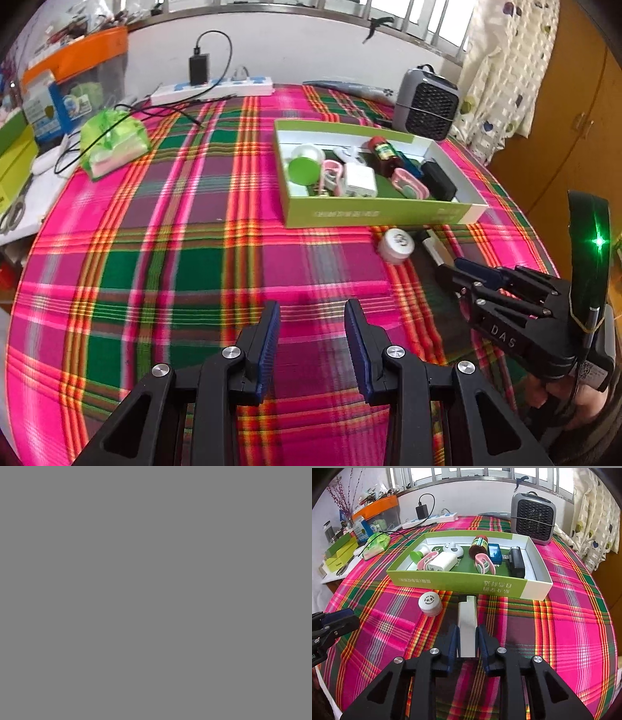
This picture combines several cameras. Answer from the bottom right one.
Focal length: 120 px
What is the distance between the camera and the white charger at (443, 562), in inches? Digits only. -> 6.9
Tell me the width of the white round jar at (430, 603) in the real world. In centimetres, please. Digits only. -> 2.6
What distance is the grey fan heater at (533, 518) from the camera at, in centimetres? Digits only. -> 20.1
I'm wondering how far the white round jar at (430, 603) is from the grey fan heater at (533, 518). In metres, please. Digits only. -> 0.286
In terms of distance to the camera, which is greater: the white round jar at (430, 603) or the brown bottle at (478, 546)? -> brown bottle
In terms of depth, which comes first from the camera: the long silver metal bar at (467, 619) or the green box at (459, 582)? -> long silver metal bar
